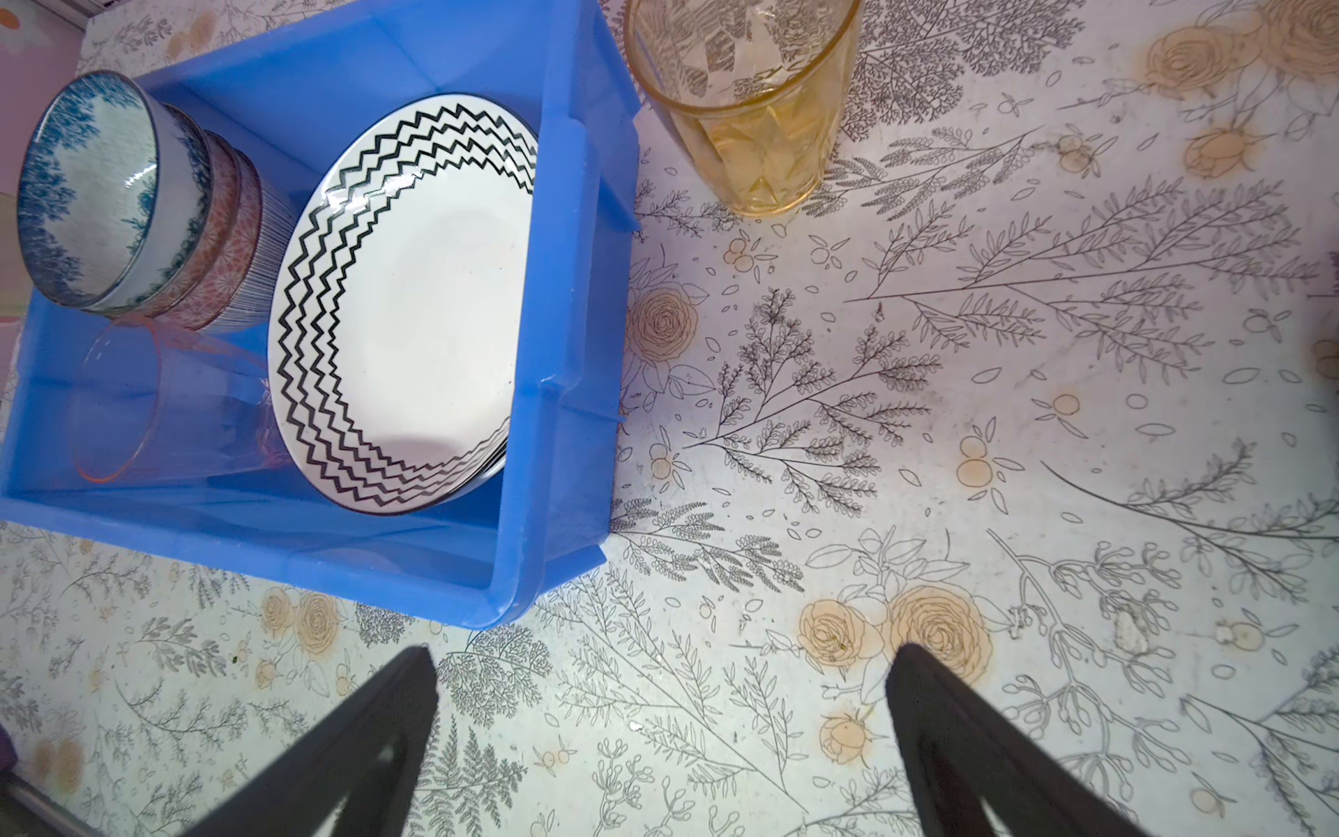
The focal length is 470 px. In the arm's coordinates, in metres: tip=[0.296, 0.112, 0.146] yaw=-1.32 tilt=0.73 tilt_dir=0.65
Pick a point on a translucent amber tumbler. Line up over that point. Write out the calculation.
Translucent amber tumbler: at (741, 68)
Where the gripper would land: (752, 577)
Gap right in the image ≈ 0.007 m (as if seen from straight overhead; perspective puts the point's pixel left of the landing spot)
Gap up in the image ≈ 0.245 m
Image right, in the arm's axes = (cos(yaw), sin(yaw)) = (cos(-1.32), sin(-1.32)) = (0.248, -0.969)
Image up, in the arm's axes = (-sin(yaw), cos(yaw)) = (0.969, 0.248)
Move = gap right · image right + gap up · image up = 0.007 · (0.248, -0.969) + 0.245 · (0.969, 0.248) = (0.239, 0.054) m
Target = tip + move = (0.296, 0.112) + (0.239, 0.054) = (0.535, 0.166) m
Distance to move = √(0.239² + 0.054²) = 0.245 m
Lined up before moving (within 0.02 m)? 0.245 ≥ 0.02, so no
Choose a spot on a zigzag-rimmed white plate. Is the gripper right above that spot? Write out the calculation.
Zigzag-rimmed white plate: at (402, 277)
Where the gripper would land: (752, 577)
Gap right in the image ≈ -0.202 m
Gap up in the image ≈ 0.160 m
Image right, in the arm's axes = (cos(yaw), sin(yaw)) = (cos(-1.32), sin(-1.32)) = (0.248, -0.969)
Image up, in the arm's axes = (-sin(yaw), cos(yaw)) = (0.969, 0.248)
Move = gap right · image right + gap up · image up = -0.202 · (0.248, -0.969) + 0.160 · (0.969, 0.248) = (0.105, 0.235) m
Target = tip + move = (0.296, 0.112) + (0.105, 0.235) = (0.401, 0.347) m
Distance to move = √(0.105² + 0.235²) = 0.257 m
Lined up (within 0.02 m)? 0.257 ≥ 0.02, so no
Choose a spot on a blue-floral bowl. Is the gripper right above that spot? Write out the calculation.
Blue-floral bowl: at (114, 181)
Where the gripper would land: (752, 577)
Gap right in the image ≈ -0.360 m
Gap up in the image ≈ 0.212 m
Image right, in the arm's axes = (cos(yaw), sin(yaw)) = (cos(-1.32), sin(-1.32)) = (0.248, -0.969)
Image up, in the arm's axes = (-sin(yaw), cos(yaw)) = (0.969, 0.248)
Move = gap right · image right + gap up · image up = -0.360 · (0.248, -0.969) + 0.212 · (0.969, 0.248) = (0.116, 0.401) m
Target = tip + move = (0.296, 0.112) + (0.116, 0.401) = (0.412, 0.513) m
Distance to move = √(0.116² + 0.401²) = 0.417 m
Lined up (within 0.02 m)? 0.417 ≥ 0.02, so no
